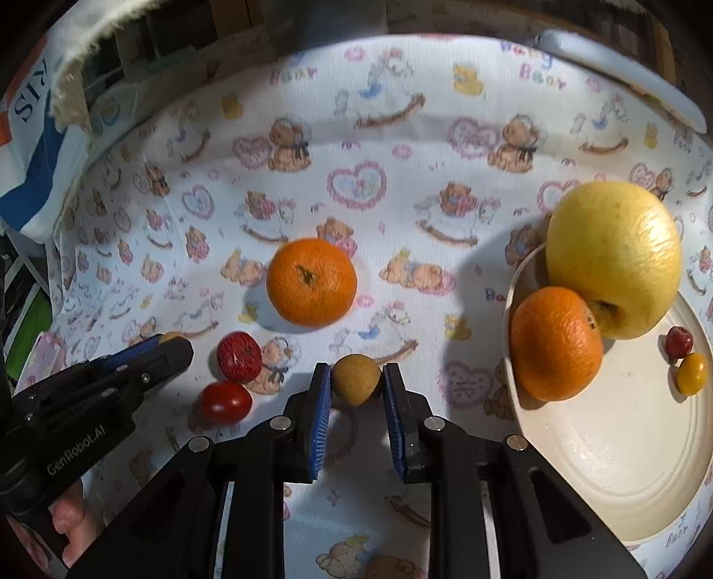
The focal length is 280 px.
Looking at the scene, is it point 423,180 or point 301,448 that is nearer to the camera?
point 301,448

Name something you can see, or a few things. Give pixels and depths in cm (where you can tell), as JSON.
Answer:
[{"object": "apple", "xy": [615, 254]}, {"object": "cloth", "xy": [402, 200], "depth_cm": 15.8}, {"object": "mandarin", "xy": [555, 343], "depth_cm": 8.3}, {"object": "plate", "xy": [624, 446]}]

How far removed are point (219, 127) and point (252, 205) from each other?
6.3 centimetres

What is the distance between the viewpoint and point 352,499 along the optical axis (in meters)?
0.10

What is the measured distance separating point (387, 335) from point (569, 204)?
0.12 metres

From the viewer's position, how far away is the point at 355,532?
8.5cm

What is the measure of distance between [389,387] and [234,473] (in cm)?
6.4

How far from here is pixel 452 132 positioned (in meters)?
0.12

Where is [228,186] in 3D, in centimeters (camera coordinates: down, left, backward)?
(-8.2, 9.1, -16.9)

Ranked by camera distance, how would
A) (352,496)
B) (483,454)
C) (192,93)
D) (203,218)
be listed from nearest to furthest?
(483,454) < (352,496) < (192,93) < (203,218)

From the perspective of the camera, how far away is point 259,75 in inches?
4.24

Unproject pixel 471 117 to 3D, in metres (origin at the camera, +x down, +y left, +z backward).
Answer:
(-0.094, -0.059, -0.109)

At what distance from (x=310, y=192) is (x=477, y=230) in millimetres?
110

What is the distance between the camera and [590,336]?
3.14 inches

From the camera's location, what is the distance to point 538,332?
89 mm

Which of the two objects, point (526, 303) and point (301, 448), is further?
point (526, 303)

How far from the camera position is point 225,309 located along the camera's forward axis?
181 mm

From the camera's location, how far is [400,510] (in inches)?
3.53
